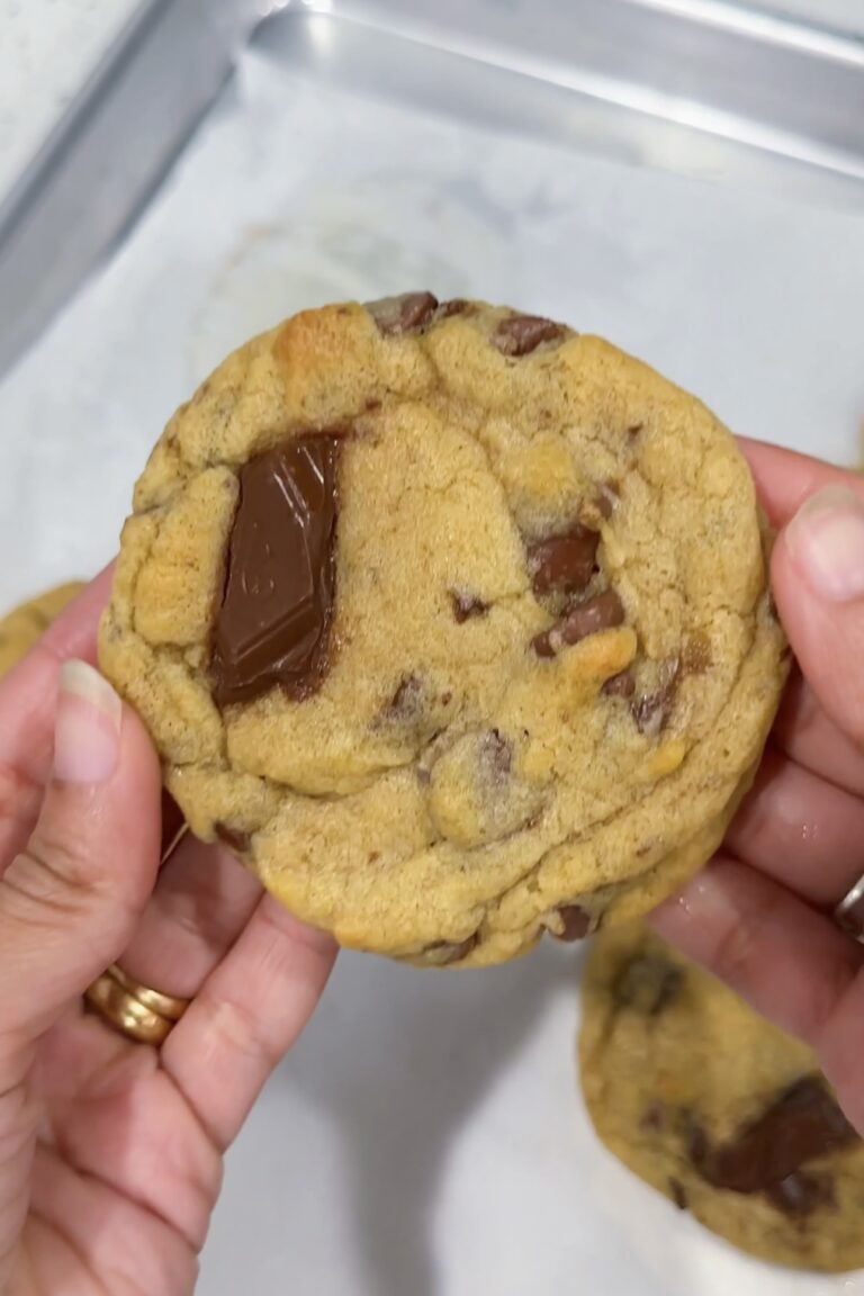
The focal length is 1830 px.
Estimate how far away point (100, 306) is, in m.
0.389
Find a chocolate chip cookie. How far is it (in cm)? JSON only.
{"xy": [448, 624], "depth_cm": 23.3}
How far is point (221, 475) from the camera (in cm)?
23.9
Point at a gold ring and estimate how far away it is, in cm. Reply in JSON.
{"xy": [135, 1007], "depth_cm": 29.5}
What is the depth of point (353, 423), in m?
0.239
